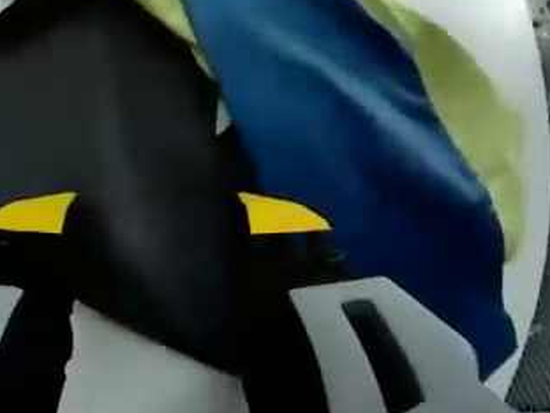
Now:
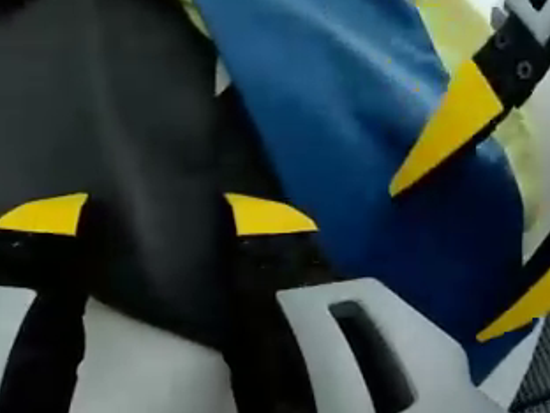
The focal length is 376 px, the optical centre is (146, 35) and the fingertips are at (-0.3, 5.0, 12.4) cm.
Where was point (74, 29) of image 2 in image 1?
[85, 68]
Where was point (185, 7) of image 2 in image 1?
[192, 50]
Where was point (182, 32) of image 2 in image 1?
[188, 74]
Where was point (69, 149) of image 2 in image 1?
[79, 179]
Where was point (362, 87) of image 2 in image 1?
[354, 127]
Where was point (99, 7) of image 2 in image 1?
[109, 47]
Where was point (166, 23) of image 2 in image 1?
[173, 65]
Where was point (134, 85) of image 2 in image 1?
[141, 123]
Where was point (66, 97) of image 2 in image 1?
[76, 133]
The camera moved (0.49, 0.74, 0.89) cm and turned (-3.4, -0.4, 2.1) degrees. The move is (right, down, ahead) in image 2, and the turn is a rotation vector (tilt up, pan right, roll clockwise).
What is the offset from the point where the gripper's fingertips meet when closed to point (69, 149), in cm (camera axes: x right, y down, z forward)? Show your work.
Same point in image 1: (79, 179)
Lens distortion: small
With the camera's turn undone = (79, 179) rotated by (3.4, 0.4, -2.1) degrees = (88, 156)
Parallax in x = 88 - 69 = 19 px
Pixels from centre = 88 - 146 = -58 px
Depth = (focal length * move right - pixels from centre * move ahead) / parallax = (376 * 0.49 - (-58) * 0.89) / 19 = (184.24 - (-51.62)) / 19 = 235.86 / 19 = 12.4 cm
Right of the camera ~ -2.7 cm
Down from the camera ~ 3.9 cm
Offset = (right, down, depth) - fingertips = (-2.7, 3.9, 12.4) - (-0.3, 5.0, 12.4) = (-2.4, -1.1, 0.0) cm
Is that point where the fingertips would close? maybe
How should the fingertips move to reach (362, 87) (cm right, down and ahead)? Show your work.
Same point in image 1: (354, 127)
Lens distortion: too large to triangulate
Depth by eye ~ 13.0 cm
Right of the camera ~ 8.5 cm
Down from the camera ~ 2.1 cm
Offset = (right, down, depth) - fingertips = (8.5, 2.1, 13.0) - (-0.3, 5.0, 12.4) = (8.8, -2.9, 0.6) cm
Is that point where the fingertips would close? no
